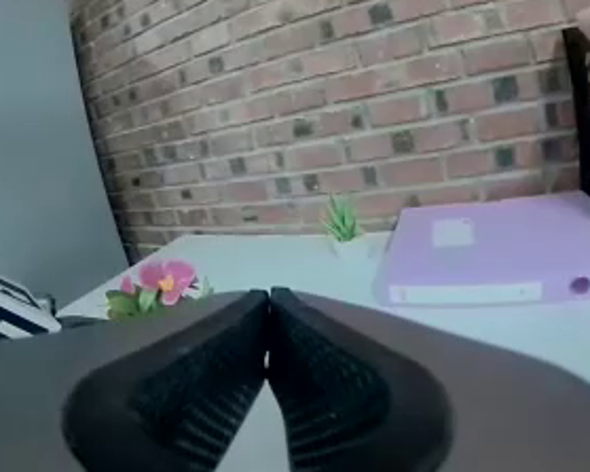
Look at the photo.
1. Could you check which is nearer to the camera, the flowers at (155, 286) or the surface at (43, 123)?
flowers at (155, 286)
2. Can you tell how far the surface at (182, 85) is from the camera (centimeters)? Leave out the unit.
66.8
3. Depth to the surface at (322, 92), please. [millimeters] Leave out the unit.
562
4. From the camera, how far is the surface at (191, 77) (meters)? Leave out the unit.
0.649
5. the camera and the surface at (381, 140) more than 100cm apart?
No
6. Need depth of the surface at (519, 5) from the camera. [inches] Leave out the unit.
14.7
